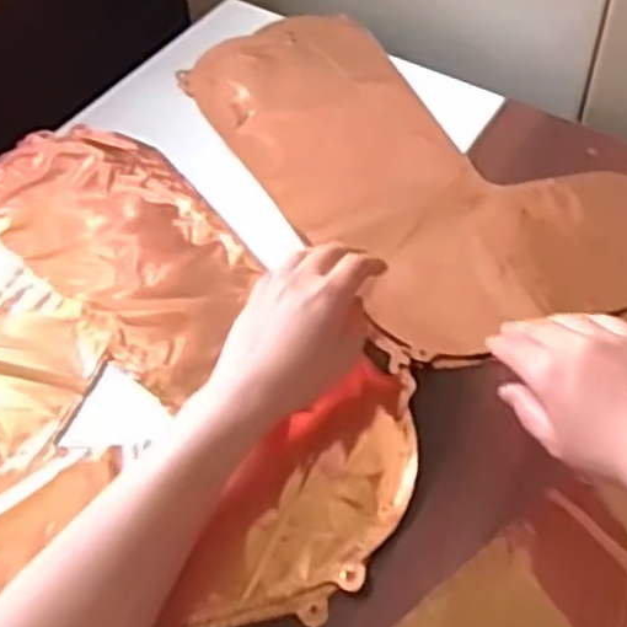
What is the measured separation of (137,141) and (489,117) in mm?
281

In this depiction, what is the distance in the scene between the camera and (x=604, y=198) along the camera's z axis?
0.613m

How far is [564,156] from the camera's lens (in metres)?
0.657

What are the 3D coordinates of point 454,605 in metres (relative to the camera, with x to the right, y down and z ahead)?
(0.075, 0.147, 0.454)

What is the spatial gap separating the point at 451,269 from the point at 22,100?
0.628m

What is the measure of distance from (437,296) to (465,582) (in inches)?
7.32

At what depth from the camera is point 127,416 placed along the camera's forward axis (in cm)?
53.5

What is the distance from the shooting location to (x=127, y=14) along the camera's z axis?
102.4cm

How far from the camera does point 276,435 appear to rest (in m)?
0.546

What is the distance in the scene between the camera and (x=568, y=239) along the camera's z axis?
0.594m

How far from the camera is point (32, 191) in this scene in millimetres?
651

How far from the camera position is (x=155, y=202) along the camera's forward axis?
2.059 ft

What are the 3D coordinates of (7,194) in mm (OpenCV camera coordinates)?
(-214, -89, 647)

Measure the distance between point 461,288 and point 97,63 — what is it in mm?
651

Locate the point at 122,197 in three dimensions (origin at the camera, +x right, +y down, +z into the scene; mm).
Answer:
(-134, -86, 635)

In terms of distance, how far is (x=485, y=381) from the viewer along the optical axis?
1.687 ft

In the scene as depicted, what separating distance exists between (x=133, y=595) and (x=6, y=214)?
322 mm

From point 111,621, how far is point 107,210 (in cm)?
30.6
